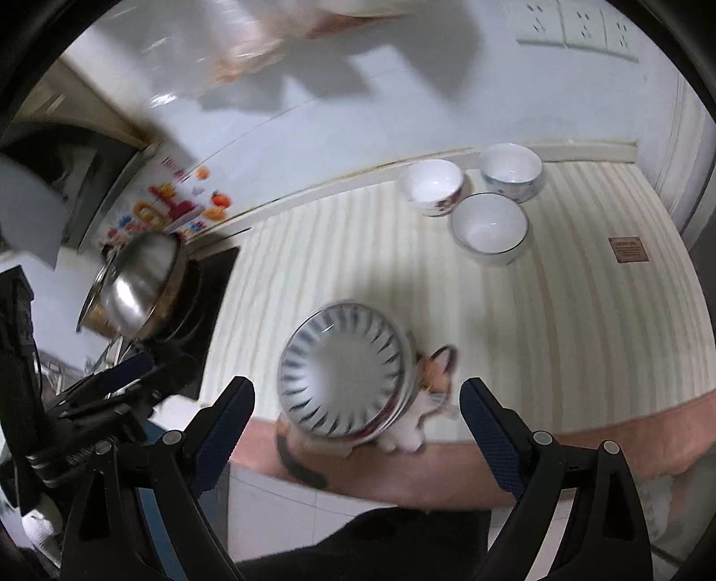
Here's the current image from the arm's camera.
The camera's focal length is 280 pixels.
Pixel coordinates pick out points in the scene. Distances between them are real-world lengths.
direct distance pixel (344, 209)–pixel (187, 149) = 16 inches
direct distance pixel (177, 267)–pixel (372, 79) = 22 inches
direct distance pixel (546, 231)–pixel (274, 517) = 64 inches
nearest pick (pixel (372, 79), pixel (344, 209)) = Pixel (372, 79)
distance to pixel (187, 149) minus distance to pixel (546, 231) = 4 inches
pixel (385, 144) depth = 19 inches
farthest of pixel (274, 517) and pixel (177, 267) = Pixel (274, 517)
